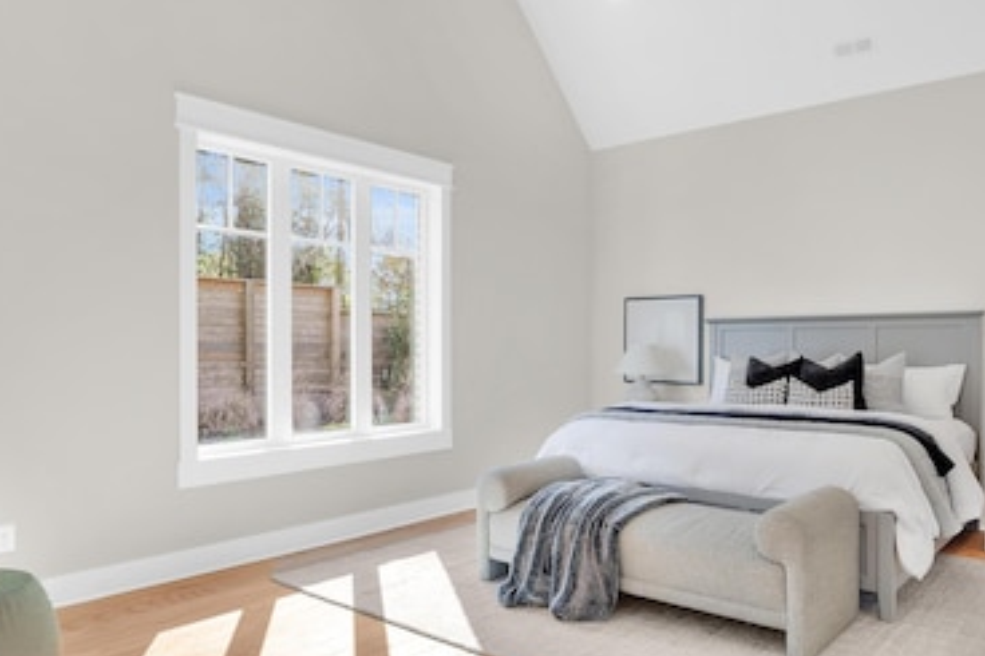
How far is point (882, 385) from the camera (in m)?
4.57
